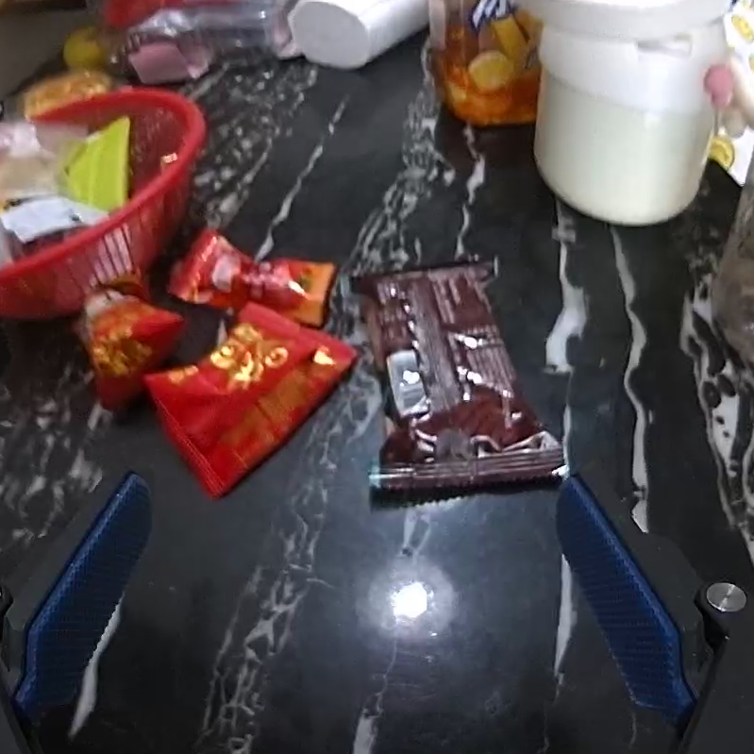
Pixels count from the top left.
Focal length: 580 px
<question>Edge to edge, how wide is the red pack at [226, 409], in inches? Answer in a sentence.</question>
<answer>The real-world width of the red pack at [226, 409] is close to 1.8 in.</answer>
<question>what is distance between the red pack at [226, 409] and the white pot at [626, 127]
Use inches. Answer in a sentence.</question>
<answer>In the real scene, the red pack at [226, 409] and the white pot at [626, 127] are separated by 8.2 in, point to point.</answer>
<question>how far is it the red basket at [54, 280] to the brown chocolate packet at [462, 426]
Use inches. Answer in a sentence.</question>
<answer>The distance from the red basket at [54, 280] to the brown chocolate packet at [462, 426] is 7.2 in.</answer>
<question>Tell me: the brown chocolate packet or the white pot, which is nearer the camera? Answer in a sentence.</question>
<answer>From the camera's viewpoint, the closer of the brown chocolate packet and the white pot is the brown chocolate packet.</answer>
